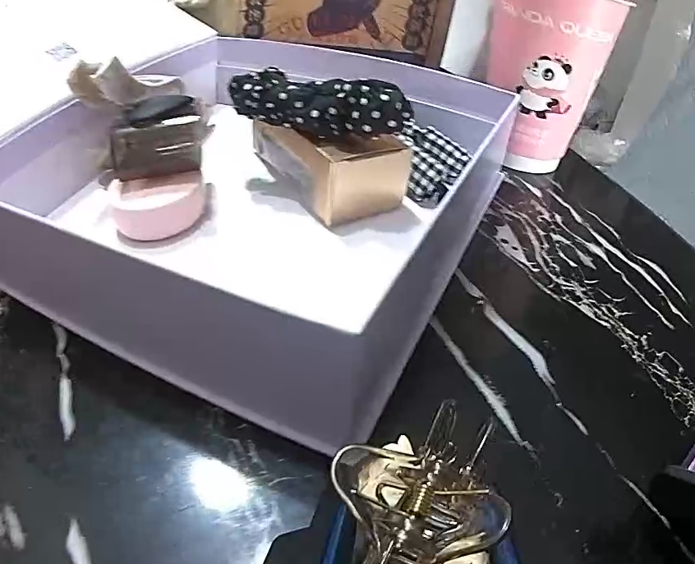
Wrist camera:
Is the spot at 659,327 more in the foreground than the spot at 500,455? True or false?
false
Is the spot at 487,228 more in the foreground than the spot at 246,543? True or false?
false
From the camera, how far is the spot at 276,401 in mm?
Relative to the camera, the spot at 276,401 sits at a depth of 152 mm.
Estimate the distance that separates the spot at 276,401 and the spot at 39,409. In mm, please.
The estimated distance from the spot at 39,409 to the spot at 276,401 is 100 mm.
From this vantage point, how far off is the spot at 125,445 in mm?
Along the camera's viewing axis, the spot at 125,445 is 157 mm out.
Depth estimate for the spot at 39,409, please. In mm, please.
Judging by eye, the spot at 39,409 is 165 mm from the camera.
How far is the spot at 500,455 to the spot at 246,543 in mm?
The distance separating the spot at 500,455 and the spot at 246,543 is roughly 90 mm.
